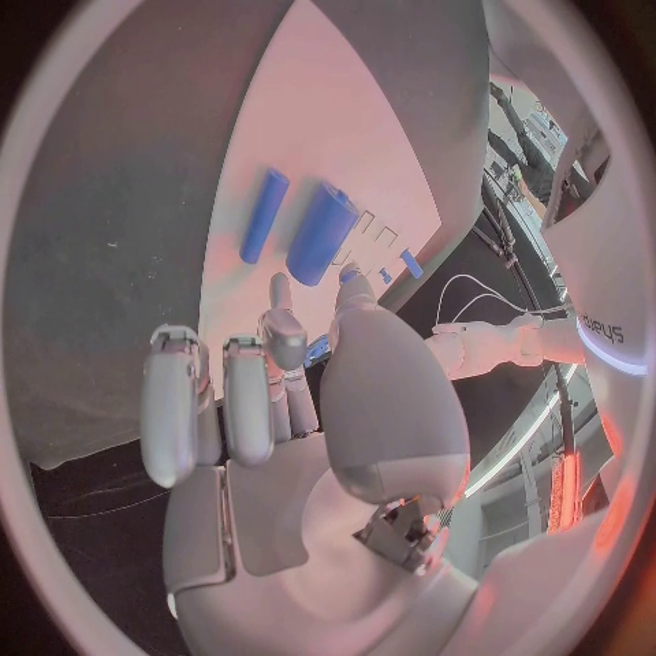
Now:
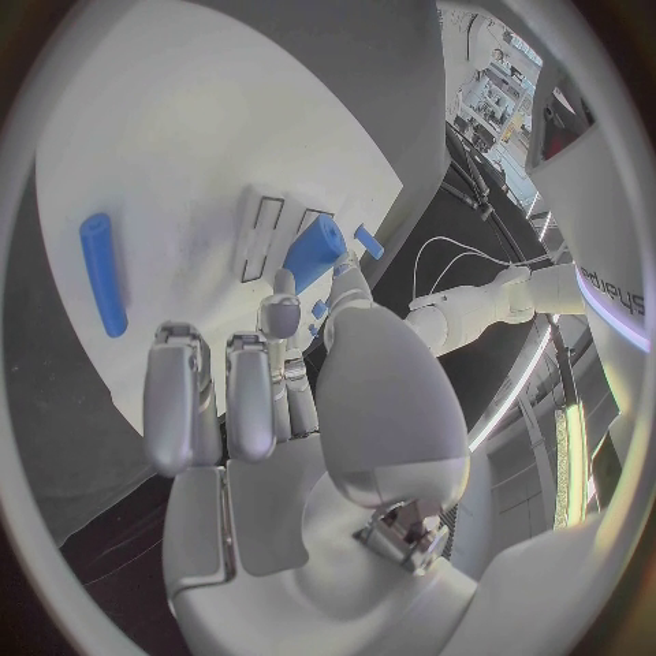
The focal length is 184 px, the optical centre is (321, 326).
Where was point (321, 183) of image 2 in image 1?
[392, 210]
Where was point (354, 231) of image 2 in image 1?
[401, 252]
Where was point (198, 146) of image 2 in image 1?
[342, 162]
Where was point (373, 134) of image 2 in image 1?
[429, 182]
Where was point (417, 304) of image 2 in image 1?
[439, 329]
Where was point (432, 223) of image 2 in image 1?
[460, 261]
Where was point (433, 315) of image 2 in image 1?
[453, 341]
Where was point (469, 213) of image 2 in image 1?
[494, 259]
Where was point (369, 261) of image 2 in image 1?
[403, 282]
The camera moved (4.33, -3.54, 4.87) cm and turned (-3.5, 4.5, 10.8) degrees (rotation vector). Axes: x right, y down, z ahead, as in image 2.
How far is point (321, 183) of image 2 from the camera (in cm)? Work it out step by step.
Match in image 1: (392, 210)
Lens distortion: too large to triangulate
Depth by eye ≈ 13.5 cm
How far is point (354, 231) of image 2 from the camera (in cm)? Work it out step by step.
Match in image 1: (401, 252)
Lens distortion: too large to triangulate
Depth by eye ≈ 23.5 cm
